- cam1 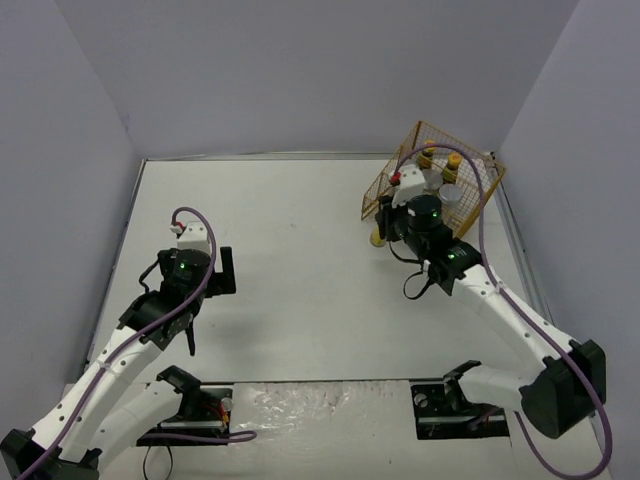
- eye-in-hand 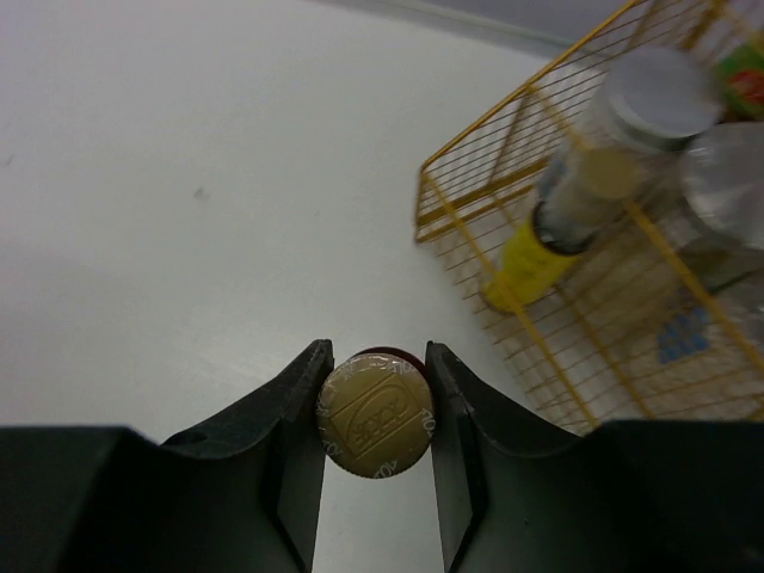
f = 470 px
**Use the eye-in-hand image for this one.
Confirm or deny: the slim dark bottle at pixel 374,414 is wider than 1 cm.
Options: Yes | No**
Yes

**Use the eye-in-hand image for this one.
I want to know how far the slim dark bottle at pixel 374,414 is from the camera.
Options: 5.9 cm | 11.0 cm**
11.0 cm

